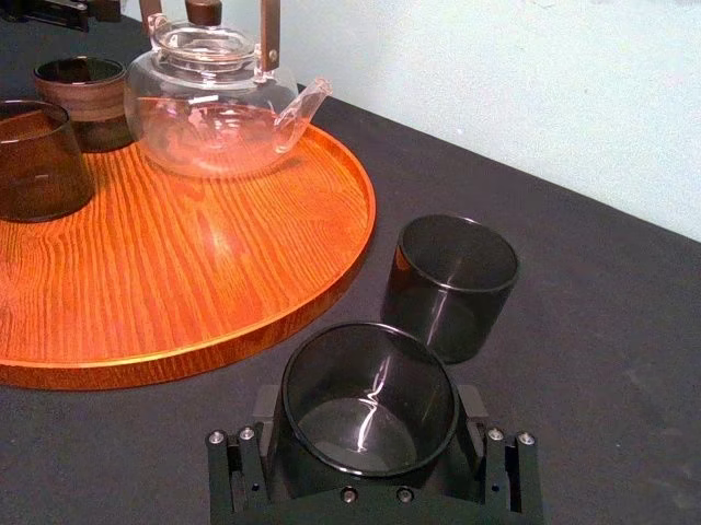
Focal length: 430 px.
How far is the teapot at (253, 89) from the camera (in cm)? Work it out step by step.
True span ≈ 16.3 cm
Edges: (125, 89), (330, 89)
Span in pixels = 330 - 125 = 205 px
Depth = focal length × true span / span in pixels = 430 × 16.3 / 205 = 34.2 cm
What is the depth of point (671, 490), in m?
0.20
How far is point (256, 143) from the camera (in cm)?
34.1
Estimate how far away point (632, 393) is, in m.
0.24
